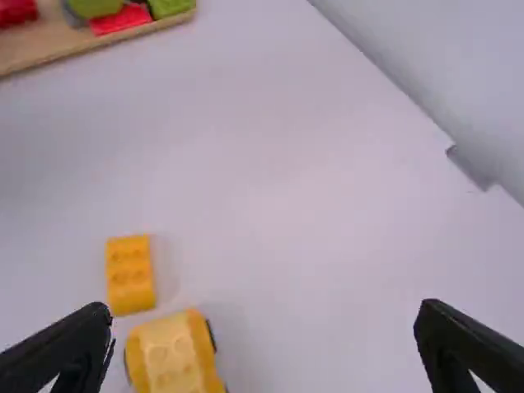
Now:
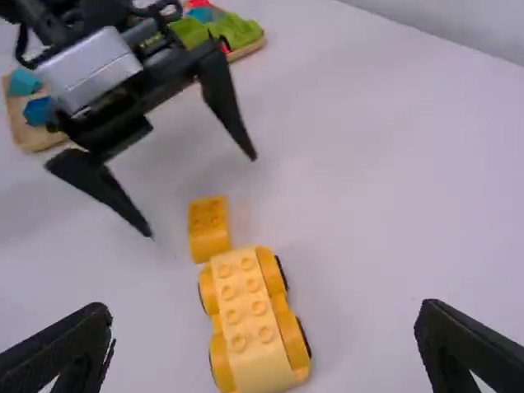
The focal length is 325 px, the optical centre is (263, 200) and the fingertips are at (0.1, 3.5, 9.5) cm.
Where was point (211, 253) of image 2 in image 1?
[133, 307]
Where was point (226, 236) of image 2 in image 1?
[151, 291]
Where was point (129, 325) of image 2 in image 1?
out of view
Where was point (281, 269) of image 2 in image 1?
[212, 336]
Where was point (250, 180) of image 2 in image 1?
[172, 208]
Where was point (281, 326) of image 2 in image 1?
out of view
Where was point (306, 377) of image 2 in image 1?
out of view
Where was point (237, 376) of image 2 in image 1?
out of view
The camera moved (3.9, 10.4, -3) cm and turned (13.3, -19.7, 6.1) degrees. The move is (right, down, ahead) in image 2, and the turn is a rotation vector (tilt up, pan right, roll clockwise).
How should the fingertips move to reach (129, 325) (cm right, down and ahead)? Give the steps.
Match in image 1: out of view, so can't triangulate
Estimated depth ≈ 24.2 cm
Right of the camera = (x − centre x) × depth / focal length = (129 − 263) × 24.2 / 325 = -10.0 cm
Down from the camera = (y − centre y) × depth / focal length = (325 − 200) × 24.2 / 325 = 9.3 cm
Offset = (right, down, depth) − fingertips = (-10.0, 9.3, 24.2) − (0.1, 3.5, 9.5) = (-10.1, 5.8, 14.7) cm
Would the fingertips close on that exact spot? no
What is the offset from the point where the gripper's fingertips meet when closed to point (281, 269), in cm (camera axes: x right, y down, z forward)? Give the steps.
Match in image 1: (212, 336)
Lens distortion: small
Corrected for the turn = (212, 336) rotated by (-13.3, 19.7, -6.1) degrees = (348, 439)
Parallax in y = 439 − 269 = 170 px
Pixels from centre = 439 − 200 = 239 px
Depth = (focal length × move down − pixels from centre × move ahead) / parallax = (325 × 10.4 − 239 × (-3)) / 170 = (3380 − (-717)) / 170 = 4097 / 170 = 24.1 cm
Right of the camera = (x − centre x) × depth / focal length = (281 − 263) × 24.1 / 325 = 1.3 cm
Down from the camera = (y − centre y) × depth / focal length = (269 − 200) × 24.1 / 325 = 5.1 cm
Offset = (right, down, depth) − fingertips = (1.3, 5.1, 24.1) − (0.1, 3.5, 9.5) = (1.2, 1.6, 14.6) cm
Would the fingertips close on that exact spot? no
